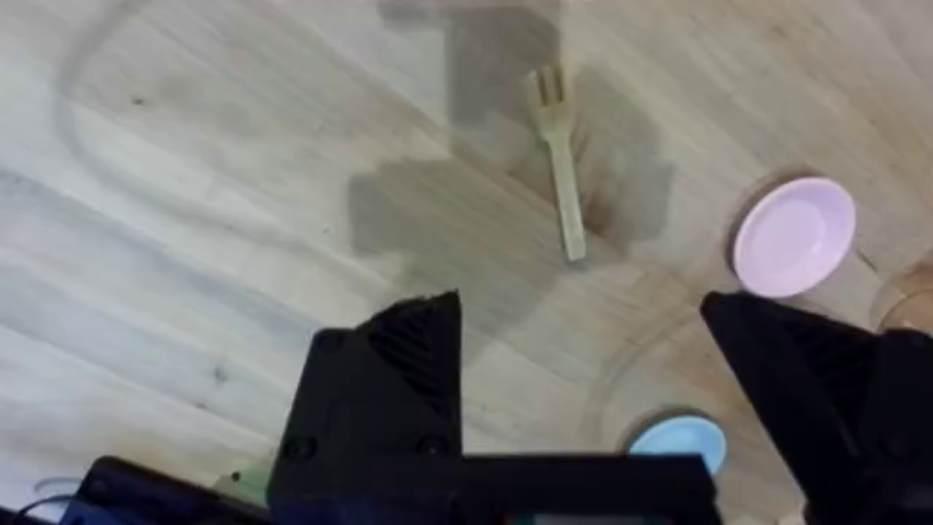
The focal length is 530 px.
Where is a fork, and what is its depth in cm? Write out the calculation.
Location: (545, 85)
Edges: (543, 68), (585, 247)
Size in the image = sqrt((585 - 543)**2 + (247 - 68)**2) = 184 px
Actual size ~ 10.7 cm
Distance = focal length * actual size / size in the image = 530 * 10.7 / 184 = 30.8 cm
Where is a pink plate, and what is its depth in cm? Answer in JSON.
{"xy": [795, 234], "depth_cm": 33.8}
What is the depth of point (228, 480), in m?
0.36
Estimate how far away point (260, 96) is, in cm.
26.8
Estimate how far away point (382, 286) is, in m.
0.32
